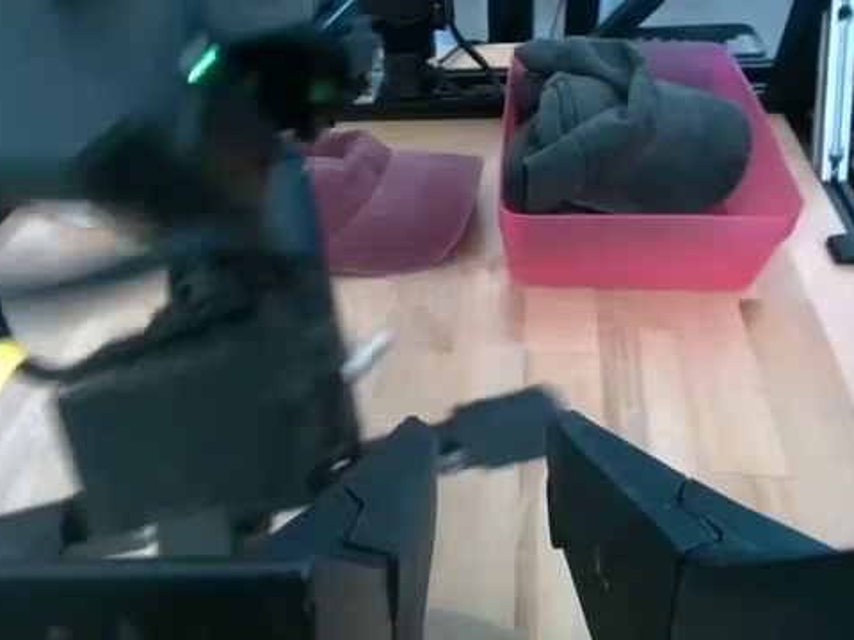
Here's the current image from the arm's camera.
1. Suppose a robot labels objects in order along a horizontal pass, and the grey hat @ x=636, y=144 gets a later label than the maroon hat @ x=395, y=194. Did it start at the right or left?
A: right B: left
B
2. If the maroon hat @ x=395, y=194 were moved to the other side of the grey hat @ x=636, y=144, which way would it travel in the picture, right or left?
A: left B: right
B
